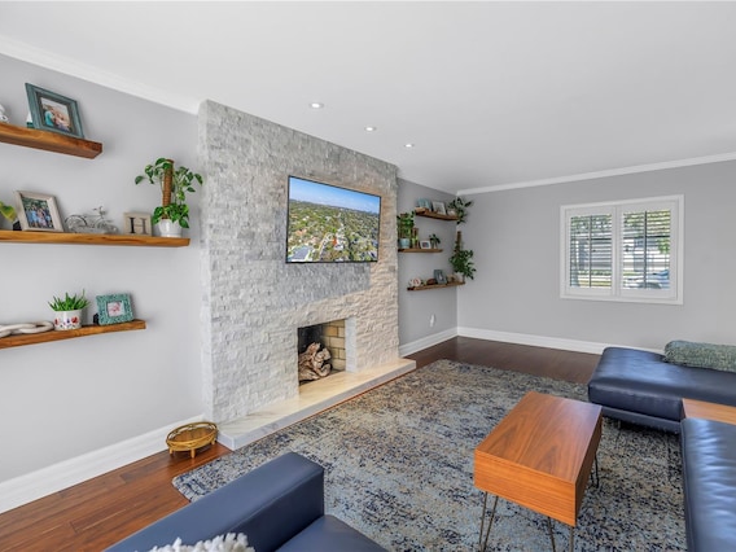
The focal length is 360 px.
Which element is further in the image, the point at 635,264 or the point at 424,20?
the point at 635,264

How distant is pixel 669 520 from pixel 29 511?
3.37 meters

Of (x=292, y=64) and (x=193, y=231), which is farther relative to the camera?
(x=193, y=231)

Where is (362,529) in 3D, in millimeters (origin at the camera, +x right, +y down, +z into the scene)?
(-25, 1262, 1804)

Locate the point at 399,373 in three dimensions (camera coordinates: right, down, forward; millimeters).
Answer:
(373, 1122, 4135)

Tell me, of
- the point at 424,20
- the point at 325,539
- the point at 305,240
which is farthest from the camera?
the point at 305,240

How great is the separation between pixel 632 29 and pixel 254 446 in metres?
3.42

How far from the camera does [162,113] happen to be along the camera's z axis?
2.64 m

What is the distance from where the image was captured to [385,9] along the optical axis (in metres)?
1.72

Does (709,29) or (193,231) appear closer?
(709,29)

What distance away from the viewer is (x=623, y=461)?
7.45 ft

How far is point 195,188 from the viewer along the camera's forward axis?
9.22 ft

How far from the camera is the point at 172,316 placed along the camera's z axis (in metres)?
2.71

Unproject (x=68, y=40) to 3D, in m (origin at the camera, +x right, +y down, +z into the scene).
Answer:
(-1.62, -1.27, 2.03)

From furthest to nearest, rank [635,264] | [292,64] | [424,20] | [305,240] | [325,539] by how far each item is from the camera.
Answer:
[635,264]
[305,240]
[292,64]
[424,20]
[325,539]

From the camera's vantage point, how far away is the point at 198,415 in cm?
285

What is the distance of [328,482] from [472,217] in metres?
4.79

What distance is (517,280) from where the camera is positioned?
550cm

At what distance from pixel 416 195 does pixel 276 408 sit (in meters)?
3.45

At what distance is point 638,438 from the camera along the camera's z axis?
8.37ft

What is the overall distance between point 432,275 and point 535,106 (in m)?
3.12

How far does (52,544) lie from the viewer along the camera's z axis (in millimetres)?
1814

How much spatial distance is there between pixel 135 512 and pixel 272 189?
2342mm
